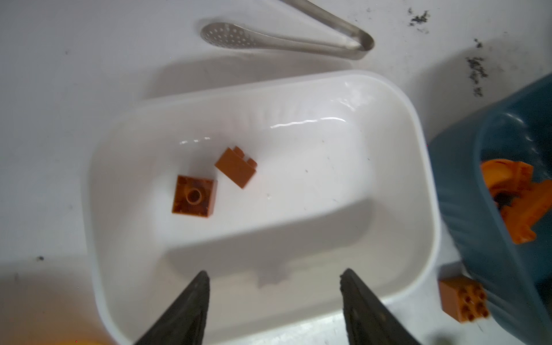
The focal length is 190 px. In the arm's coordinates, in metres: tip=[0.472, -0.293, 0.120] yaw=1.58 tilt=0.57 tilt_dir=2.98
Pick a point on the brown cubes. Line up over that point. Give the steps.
Brown cubes: at (194, 195)
Where the gripper would land: (262, 232)
Error right in the picture ≈ -0.061 m
Error up in the picture ≈ 0.036 m
Picture right, in the arm's axes = (cos(yaw), sin(yaw)) = (cos(1.58), sin(1.58)) = (-0.009, 1.000)
Picture up, in the arm's axes = (-sin(yaw), cos(yaw)) = (-1.000, -0.009)
Move = error right × picture right + error up × picture up = -0.061 × (-0.009, 1.000) + 0.036 × (-1.000, -0.009) = (-0.035, -0.061) m
New position = tip + move = (0.472, -0.293) + (-0.035, -0.061) = (0.437, -0.354) m
Distance to move = √((-0.035)² + (-0.061)²) = 0.070 m
Lined up before the move (within 0.02 m)? 0.070 ≥ 0.02, so no
